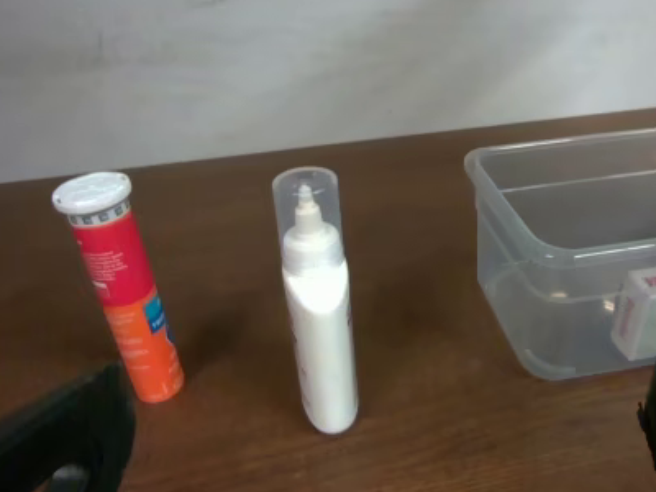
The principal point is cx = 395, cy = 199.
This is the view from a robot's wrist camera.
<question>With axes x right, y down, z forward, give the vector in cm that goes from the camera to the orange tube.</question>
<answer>(-13.9, 4.6, 27.2)</answer>
